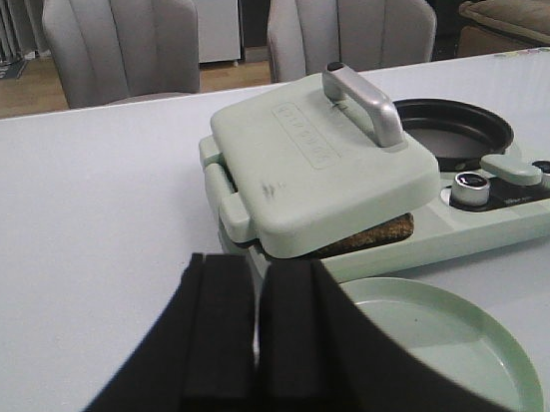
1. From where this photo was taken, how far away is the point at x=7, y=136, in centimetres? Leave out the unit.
77.8
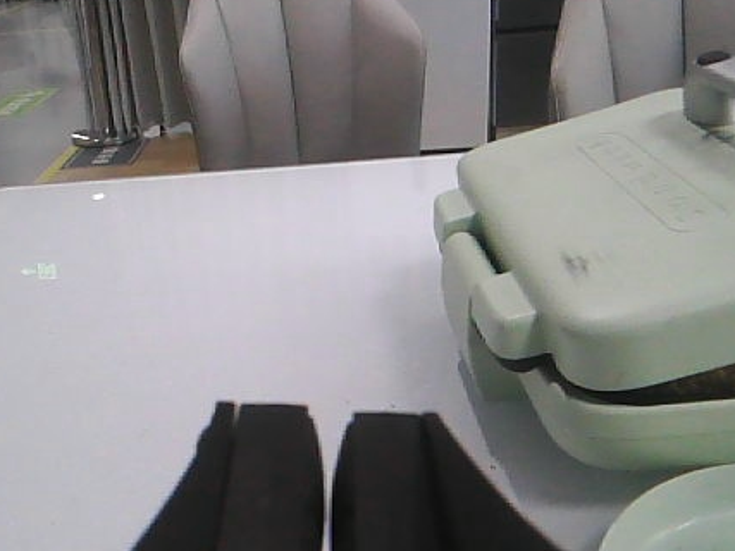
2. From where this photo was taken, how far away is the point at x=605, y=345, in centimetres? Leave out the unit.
34.5
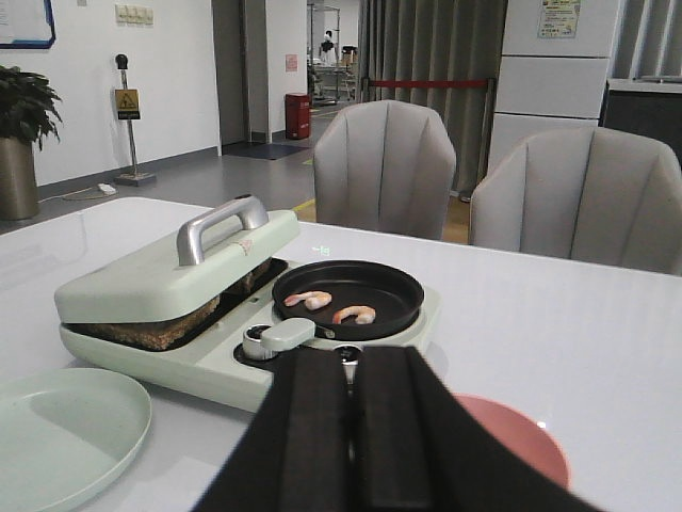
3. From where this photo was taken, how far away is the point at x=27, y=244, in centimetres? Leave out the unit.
90.6
